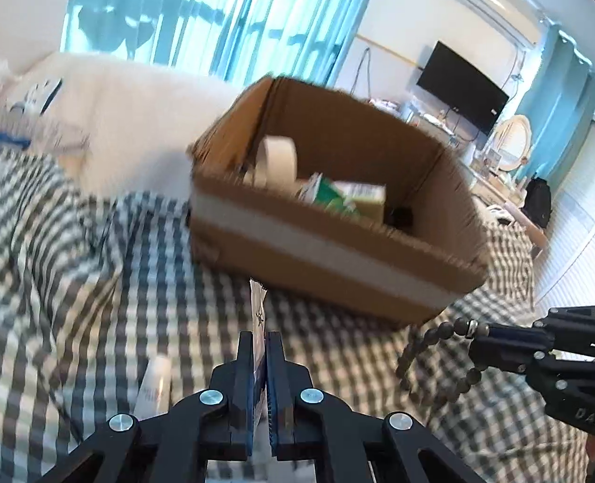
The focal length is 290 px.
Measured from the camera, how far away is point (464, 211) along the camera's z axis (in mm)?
275

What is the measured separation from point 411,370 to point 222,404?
27.0 cm

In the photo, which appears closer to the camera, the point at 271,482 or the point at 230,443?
the point at 230,443

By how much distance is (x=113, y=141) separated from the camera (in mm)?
344

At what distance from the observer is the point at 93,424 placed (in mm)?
130

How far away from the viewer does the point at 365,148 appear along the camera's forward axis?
0.37 m

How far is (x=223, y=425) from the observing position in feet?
0.21

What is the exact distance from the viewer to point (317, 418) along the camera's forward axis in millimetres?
68

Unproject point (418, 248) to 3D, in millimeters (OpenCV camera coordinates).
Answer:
(89, 4, 200)

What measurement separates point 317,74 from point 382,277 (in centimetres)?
210.7

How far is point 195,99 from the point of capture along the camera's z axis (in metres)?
0.47

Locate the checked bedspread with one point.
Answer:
(33,273)

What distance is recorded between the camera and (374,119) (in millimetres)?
343

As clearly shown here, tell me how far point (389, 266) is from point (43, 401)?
26.1 cm

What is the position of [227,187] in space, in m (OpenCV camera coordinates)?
(-0.046, -0.037, 0.187)

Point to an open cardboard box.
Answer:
(329,247)

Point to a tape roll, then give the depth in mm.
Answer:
(277, 158), 283 mm

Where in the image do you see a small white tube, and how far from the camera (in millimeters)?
[156, 387], 167 millimeters

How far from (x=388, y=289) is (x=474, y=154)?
210.3 centimetres

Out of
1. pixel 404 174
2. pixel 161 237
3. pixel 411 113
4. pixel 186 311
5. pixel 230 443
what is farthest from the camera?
pixel 411 113

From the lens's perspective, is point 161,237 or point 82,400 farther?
point 161,237
